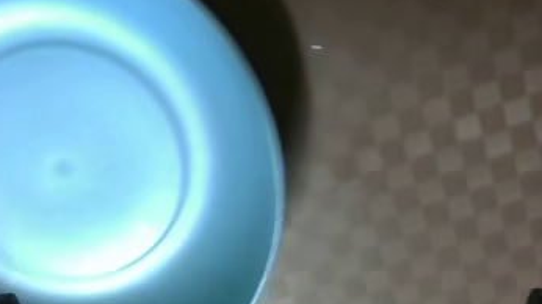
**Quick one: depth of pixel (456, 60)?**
23.9 cm

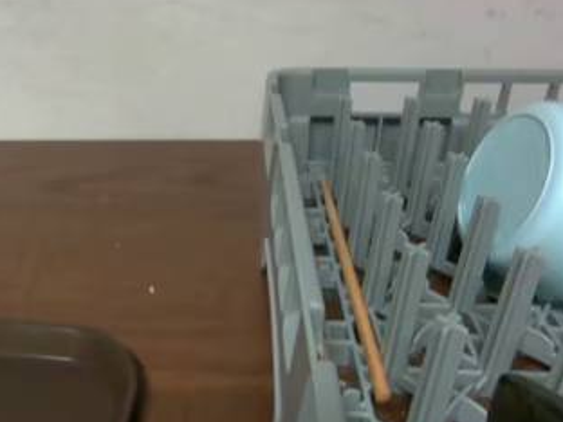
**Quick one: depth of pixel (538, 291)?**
34.9 cm

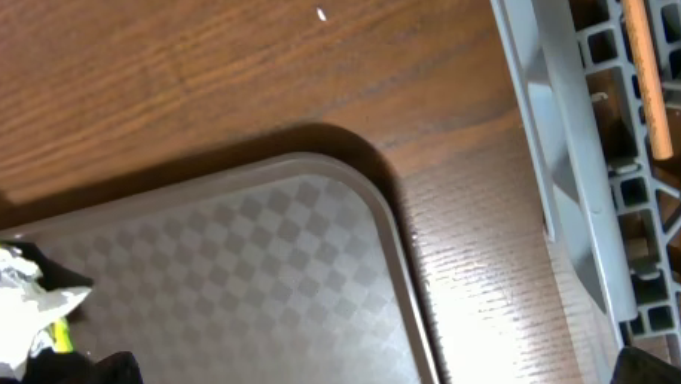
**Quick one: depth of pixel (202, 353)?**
31.5 cm

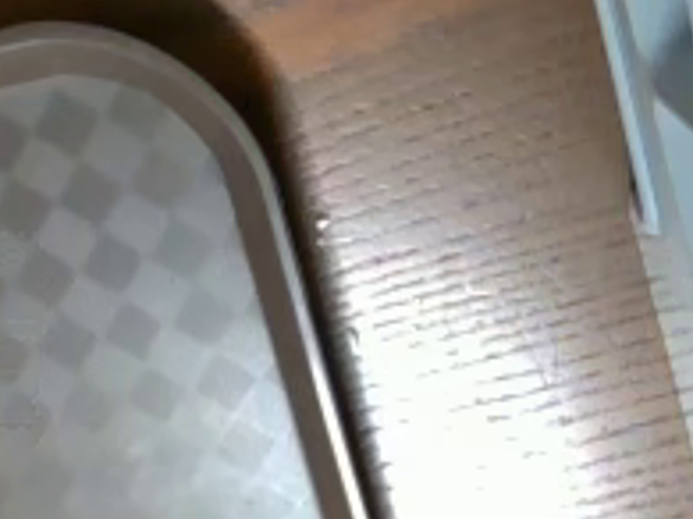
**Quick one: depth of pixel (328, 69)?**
25.3 cm

